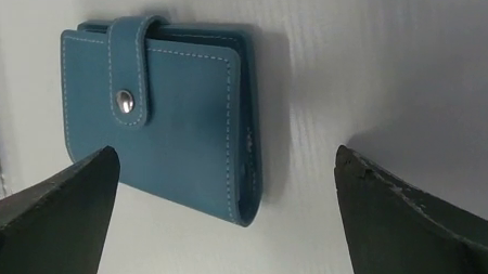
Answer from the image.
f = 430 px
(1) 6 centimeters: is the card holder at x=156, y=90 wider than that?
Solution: yes
